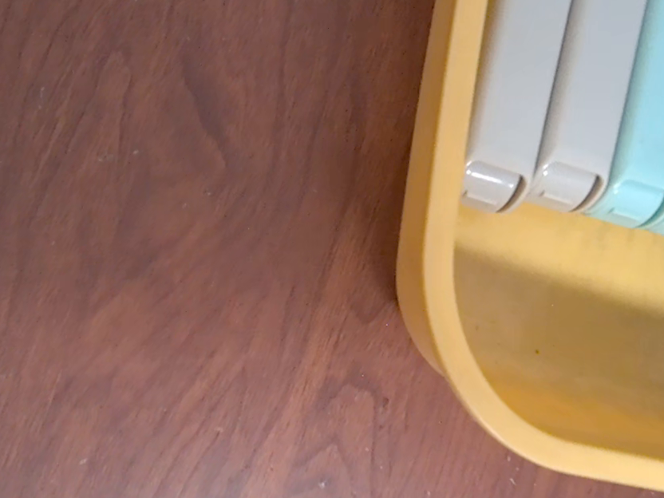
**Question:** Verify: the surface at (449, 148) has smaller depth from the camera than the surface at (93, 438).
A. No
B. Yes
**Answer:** B.

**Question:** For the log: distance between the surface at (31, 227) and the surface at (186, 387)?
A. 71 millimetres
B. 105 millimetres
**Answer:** A.

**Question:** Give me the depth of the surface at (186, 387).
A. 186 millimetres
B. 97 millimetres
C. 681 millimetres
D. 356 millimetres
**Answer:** A.

